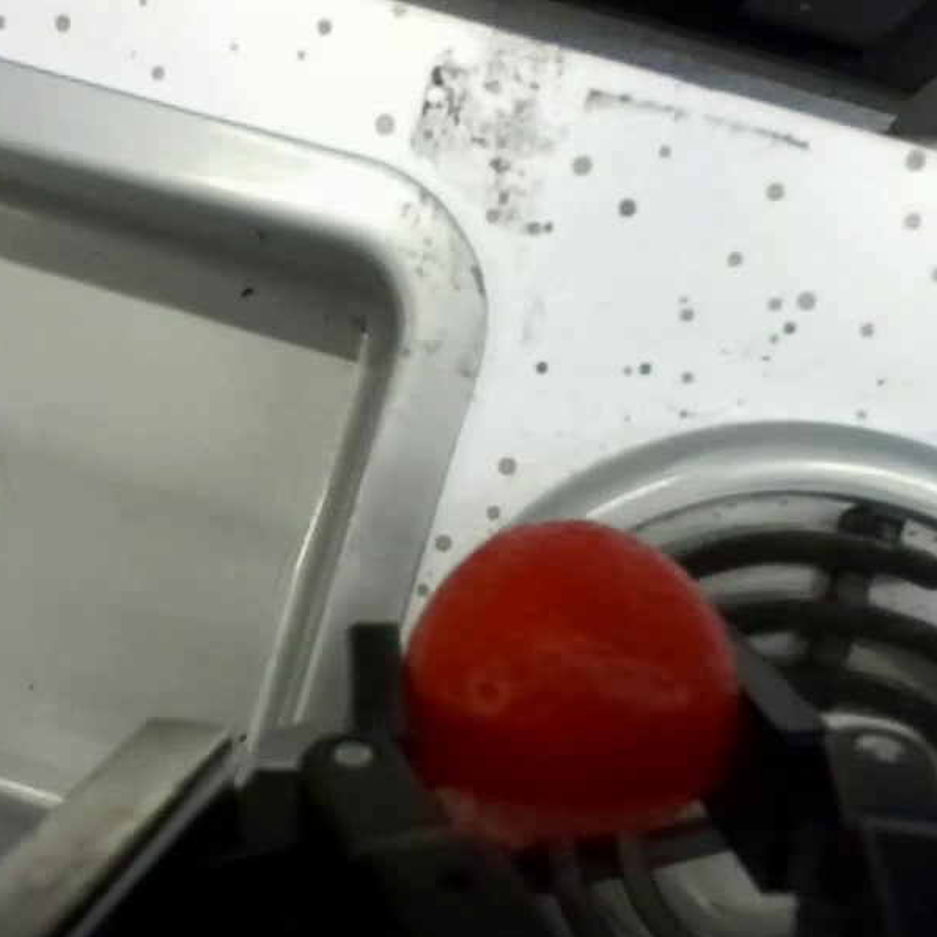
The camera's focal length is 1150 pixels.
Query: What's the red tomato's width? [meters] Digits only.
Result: 0.039
